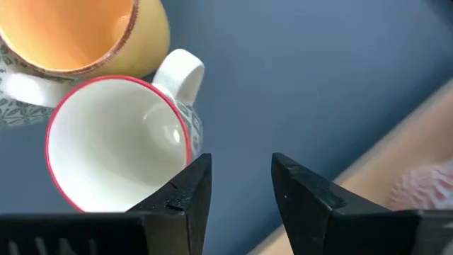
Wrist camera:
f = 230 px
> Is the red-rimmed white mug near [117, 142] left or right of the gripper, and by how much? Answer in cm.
9.7 cm left
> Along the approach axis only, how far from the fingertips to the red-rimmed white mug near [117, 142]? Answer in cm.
Approximately 6.9 cm
